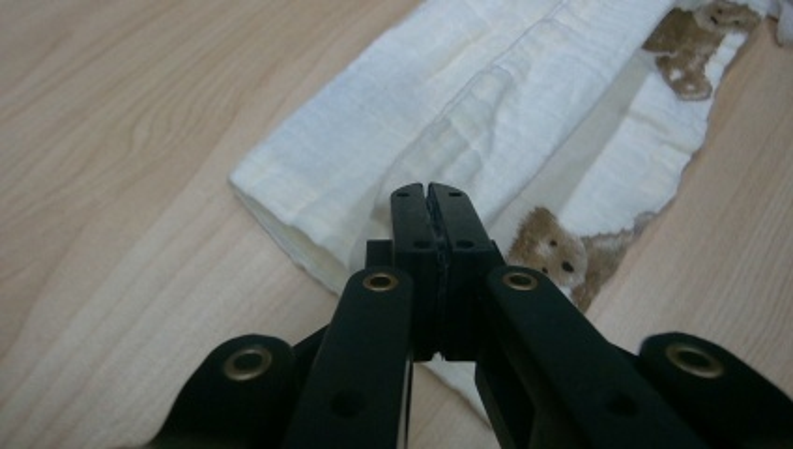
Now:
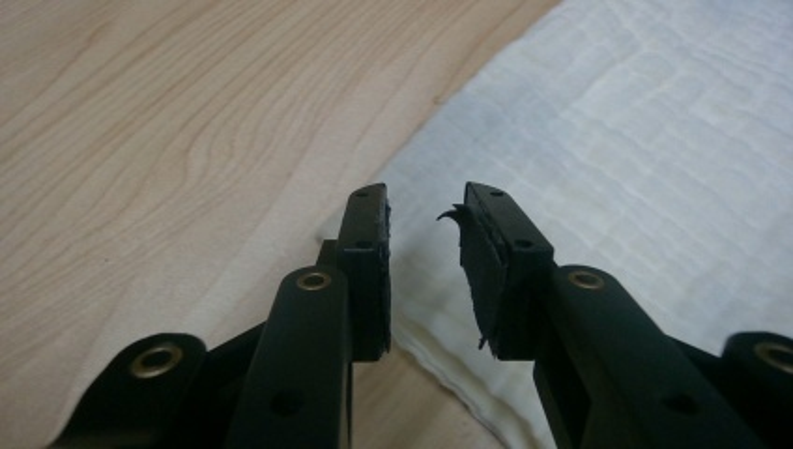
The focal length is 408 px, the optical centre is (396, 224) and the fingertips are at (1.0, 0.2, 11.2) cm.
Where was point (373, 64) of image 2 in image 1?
[287, 56]
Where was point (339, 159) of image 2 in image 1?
[255, 129]
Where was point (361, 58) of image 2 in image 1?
[277, 52]
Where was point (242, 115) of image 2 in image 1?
[179, 98]
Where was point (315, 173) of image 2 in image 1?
[236, 141]
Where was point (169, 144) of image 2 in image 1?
[117, 123]
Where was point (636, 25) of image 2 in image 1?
[487, 13]
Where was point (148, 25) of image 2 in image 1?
[103, 32]
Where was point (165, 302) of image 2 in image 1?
[110, 243]
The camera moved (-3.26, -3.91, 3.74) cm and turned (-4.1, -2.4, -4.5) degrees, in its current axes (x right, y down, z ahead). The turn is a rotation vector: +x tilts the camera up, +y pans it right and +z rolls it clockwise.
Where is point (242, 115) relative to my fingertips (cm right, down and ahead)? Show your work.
Same point in image 1: (179, 98)
Lens distortion: small
Without the rotation = (179, 98) rotated by (4.1, 2.4, 4.5) degrees = (207, 52)
Disparity in y = 52 - 115 = -63 px
Pixels from centre = 52 - 224 = -172 px
Depth = (focal length · move down - pixels from centre · move ahead) / disparity = (408 · (-3.91) - (-172) · 3.74) / (-63) = (-1595.28 - (-643.28)) / (-63) = -952 / (-63) = 15.1 cm
Right of the camera = (x - centre x) · depth / focal length = (242 - 396) · 15.1 / 408 = -5.7 cm
Down from the camera = (y - centre y) · depth / focal length = (115 - 224) · 15.1 / 408 = -4.0 cm
From the fingertips = (right, down, depth) - fingertips = (-5.7, -4.0, 15.1) - (1.0, 0.2, 11.2) = (-6.7, -4.2, 3.9) cm
Is that point where the fingertips would close? no
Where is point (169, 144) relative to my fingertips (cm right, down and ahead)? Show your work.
Same point in image 1: (117, 123)
Lens distortion: small
Without the rotation = (117, 123) rotated by (4.1, 2.4, 4.5) degrees = (145, 74)
Disparity in y = 74 - 144 = -70 px
Pixels from centre = 74 - 224 = -150 px
Depth = (focal length · move down - pixels from centre · move ahead) / disparity = (408 · (-3.91) - (-150) · 3.74) / (-70) = (-1595.28 - (-561)) / (-70) = -1034.28 / (-70) = 14.8 cm
Right of the camera = (x - centre x) · depth / focal length = (169 - 396) · 14.8 / 408 = -8.2 cm
Down from the camera = (y - centre y) · depth / focal length = (144 - 224) · 14.8 / 408 = -2.9 cm
From the fingertips = (right, down, depth) - fingertips = (-8.2, -2.9, 14.8) - (1.0, 0.2, 11.2) = (-9.2, -3.1, 3.6) cm
Is that point where the fingertips would close? no
